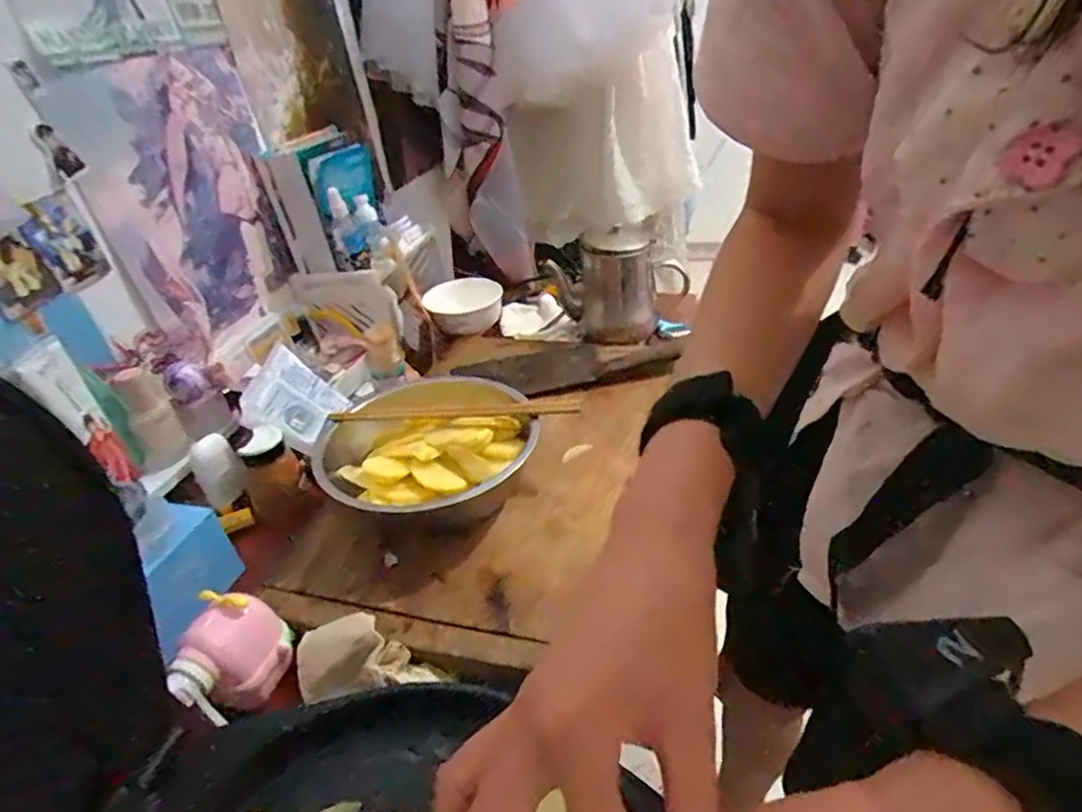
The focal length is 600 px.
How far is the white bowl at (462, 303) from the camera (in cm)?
97.7
